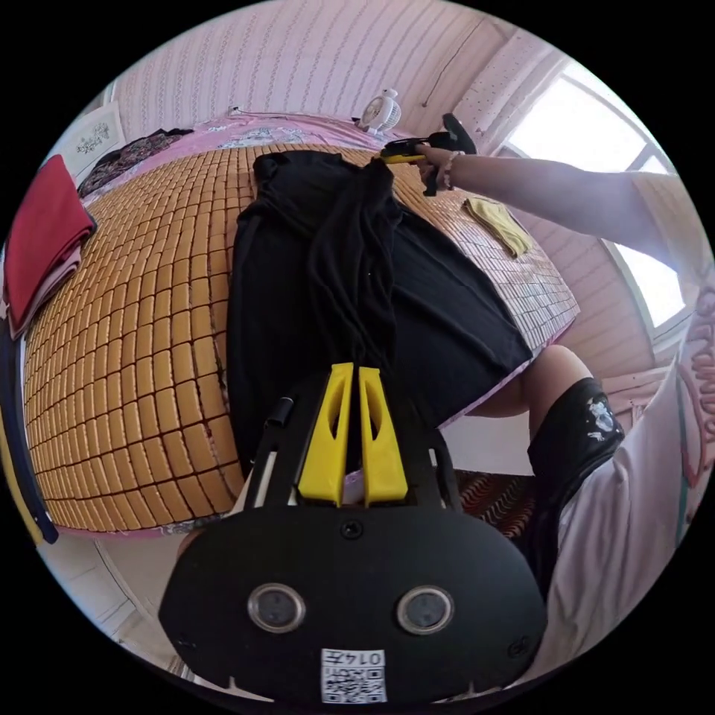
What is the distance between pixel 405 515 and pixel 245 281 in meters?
0.28

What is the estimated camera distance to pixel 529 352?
357 millimetres

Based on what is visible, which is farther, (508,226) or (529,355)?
(508,226)

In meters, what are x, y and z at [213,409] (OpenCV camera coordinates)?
(-0.149, 0.046, 0.180)

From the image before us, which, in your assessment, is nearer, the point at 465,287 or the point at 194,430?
the point at 194,430

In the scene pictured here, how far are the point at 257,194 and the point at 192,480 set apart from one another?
18.36 inches

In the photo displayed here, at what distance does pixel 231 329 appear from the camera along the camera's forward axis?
0.20m

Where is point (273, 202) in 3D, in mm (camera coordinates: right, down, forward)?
(-149, -279, 279)

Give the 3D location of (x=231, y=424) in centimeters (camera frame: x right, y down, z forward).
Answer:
(-12.9, 6.0, 18.1)

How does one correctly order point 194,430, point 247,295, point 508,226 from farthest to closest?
point 508,226 > point 247,295 > point 194,430

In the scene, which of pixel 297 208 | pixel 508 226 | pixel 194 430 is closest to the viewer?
pixel 194 430

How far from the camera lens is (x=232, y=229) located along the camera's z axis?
0.868ft

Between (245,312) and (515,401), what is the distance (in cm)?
68.8

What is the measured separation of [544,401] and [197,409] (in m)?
0.65

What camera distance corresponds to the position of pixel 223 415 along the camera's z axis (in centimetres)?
18.2

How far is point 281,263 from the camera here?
0.26 metres

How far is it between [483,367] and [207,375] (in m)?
0.38

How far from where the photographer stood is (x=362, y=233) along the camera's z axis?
300 mm

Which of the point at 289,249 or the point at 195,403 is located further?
the point at 289,249

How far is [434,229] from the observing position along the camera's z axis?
0.41 m

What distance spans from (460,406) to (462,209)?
736 mm

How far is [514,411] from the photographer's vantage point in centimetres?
53.5

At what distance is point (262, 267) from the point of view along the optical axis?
0.25 m
